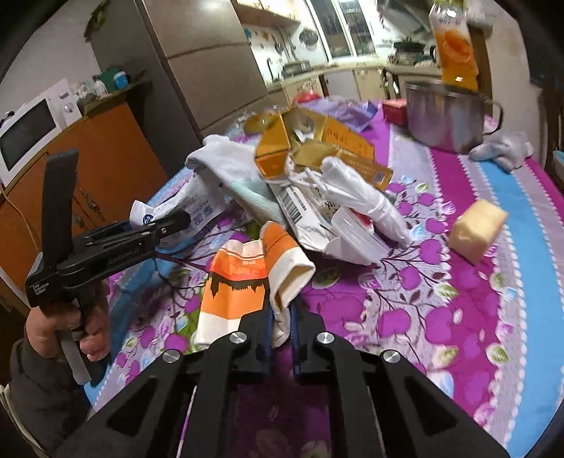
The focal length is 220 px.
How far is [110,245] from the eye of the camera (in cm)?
11.6

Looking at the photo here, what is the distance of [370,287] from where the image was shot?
0.144 m

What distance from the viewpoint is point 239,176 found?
0.182 meters

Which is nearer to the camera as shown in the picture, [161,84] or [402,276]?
[402,276]

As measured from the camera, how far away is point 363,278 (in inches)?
5.93

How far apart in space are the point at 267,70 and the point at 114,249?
269.1 cm

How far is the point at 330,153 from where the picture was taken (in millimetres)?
138

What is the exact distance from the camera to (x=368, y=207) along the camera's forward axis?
0.129 m

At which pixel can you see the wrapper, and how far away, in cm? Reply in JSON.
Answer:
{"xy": [190, 208], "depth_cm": 20.6}

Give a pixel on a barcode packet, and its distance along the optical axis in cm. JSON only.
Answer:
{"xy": [302, 211], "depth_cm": 13.5}

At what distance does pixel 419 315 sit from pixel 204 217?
21.6cm

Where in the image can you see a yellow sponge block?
[475,229]

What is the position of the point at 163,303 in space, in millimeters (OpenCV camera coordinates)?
(-124, 65, 195)

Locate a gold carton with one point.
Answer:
(309, 137)

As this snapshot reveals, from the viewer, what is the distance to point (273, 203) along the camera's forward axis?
0.547ft

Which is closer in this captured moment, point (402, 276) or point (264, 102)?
point (402, 276)

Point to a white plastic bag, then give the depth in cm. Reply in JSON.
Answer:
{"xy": [356, 194], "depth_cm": 12.7}

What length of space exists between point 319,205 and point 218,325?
0.310ft

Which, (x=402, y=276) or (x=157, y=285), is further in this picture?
(x=157, y=285)

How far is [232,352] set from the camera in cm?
7.0

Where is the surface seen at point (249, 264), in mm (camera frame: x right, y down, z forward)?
(-22, 16, 145)

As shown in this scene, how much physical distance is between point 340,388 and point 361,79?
3.060 meters

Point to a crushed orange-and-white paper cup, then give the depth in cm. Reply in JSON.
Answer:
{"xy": [243, 282], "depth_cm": 13.7}
